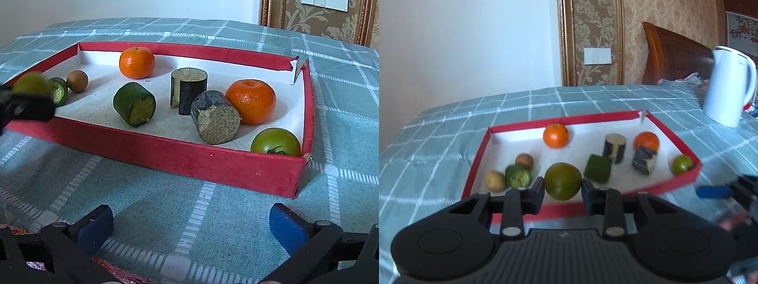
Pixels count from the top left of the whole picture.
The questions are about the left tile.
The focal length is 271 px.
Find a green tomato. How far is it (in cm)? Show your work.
Pixel: (275, 142)
Opposite edges: (254, 138), (300, 143)
Size in pixels = √((300 - 254)² + (143 - 138)²) = 46 px
True size ≈ 3.1 cm
Distance from the camera = focal length · true size / size in pixels = 271 · 3.1 / 46 = 18.3 cm
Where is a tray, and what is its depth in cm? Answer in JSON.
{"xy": [194, 157], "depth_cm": 16.7}
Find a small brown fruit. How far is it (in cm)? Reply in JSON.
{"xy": [77, 80], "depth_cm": 27.8}
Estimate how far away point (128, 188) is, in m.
0.18
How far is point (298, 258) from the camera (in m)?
0.07
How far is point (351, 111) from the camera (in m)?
0.26
